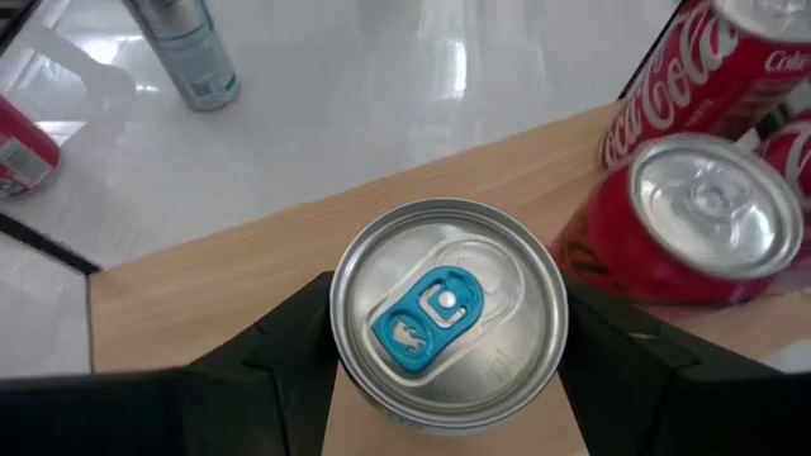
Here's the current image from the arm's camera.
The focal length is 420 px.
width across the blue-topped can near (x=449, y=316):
2.0 in.
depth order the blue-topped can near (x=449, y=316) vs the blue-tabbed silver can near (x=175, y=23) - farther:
The blue-tabbed silver can.
